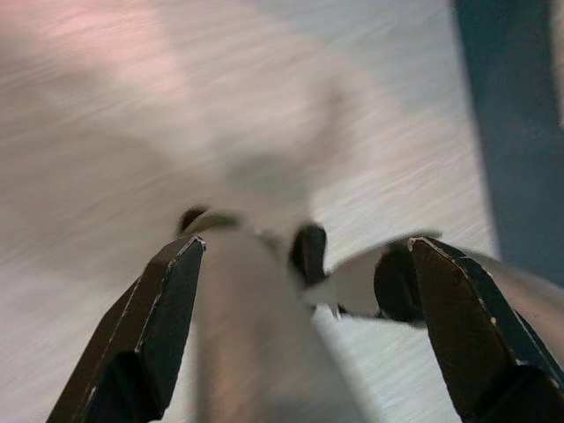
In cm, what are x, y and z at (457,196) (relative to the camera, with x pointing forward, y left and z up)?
(78.3, -38.1, 3.2)

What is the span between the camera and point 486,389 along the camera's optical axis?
0.07 meters

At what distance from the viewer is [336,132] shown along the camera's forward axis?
683 millimetres

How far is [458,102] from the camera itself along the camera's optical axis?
0.78m

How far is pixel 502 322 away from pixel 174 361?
0.07 m

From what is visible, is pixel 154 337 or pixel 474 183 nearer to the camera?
pixel 154 337

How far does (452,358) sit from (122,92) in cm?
61.9

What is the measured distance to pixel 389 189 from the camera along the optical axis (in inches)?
28.87

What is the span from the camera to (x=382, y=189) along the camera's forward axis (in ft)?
2.39

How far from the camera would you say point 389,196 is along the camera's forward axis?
2.414 feet

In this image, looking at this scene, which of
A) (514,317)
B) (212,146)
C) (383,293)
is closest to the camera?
(514,317)

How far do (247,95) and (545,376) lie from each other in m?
0.62

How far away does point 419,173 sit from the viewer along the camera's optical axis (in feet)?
2.47

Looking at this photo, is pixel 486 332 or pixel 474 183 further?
pixel 474 183

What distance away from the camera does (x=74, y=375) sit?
6.4 cm

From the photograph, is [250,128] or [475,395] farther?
[250,128]

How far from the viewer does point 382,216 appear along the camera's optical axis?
73.5 centimetres

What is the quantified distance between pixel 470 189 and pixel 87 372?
0.86 meters

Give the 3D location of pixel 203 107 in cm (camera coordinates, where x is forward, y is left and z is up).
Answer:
(60.7, 13.8, 17.7)

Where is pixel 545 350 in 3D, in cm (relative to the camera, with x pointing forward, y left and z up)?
(6.5, -4.8, -2.5)

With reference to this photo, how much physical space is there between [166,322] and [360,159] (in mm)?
663

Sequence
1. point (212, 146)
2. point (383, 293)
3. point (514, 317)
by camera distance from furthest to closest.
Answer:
point (212, 146), point (383, 293), point (514, 317)
